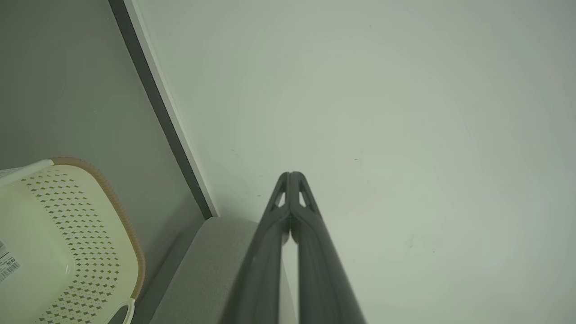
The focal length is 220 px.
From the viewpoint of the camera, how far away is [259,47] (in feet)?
1.758

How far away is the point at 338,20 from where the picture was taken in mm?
493

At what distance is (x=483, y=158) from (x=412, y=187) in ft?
0.719

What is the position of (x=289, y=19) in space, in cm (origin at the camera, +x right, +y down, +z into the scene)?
(0.1, -35.5, 49.9)

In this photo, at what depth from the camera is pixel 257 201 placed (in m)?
0.813

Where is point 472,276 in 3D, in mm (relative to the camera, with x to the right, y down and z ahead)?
(841, 481, 960)

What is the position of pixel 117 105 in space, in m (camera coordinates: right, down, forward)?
(-0.433, -0.167, 0.531)

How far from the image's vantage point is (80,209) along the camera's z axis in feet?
1.193

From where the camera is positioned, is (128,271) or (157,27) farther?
(157,27)

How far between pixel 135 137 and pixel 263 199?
17.38 inches

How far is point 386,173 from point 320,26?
46.7 centimetres

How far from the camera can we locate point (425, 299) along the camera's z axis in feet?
3.598

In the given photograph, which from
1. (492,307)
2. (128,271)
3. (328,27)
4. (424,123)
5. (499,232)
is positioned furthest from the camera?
(492,307)

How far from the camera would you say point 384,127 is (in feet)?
2.046

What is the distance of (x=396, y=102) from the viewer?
22.88 inches

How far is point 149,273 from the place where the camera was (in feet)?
1.973

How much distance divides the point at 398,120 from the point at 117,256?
0.738 metres

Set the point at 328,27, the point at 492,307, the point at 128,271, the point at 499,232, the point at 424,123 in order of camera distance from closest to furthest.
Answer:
the point at 128,271, the point at 328,27, the point at 424,123, the point at 499,232, the point at 492,307

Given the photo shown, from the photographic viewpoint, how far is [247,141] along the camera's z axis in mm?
680

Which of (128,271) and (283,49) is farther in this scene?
(283,49)

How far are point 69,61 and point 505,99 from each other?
3.383ft

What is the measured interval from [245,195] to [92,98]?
1.647 ft

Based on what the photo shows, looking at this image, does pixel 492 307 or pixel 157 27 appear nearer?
pixel 157 27
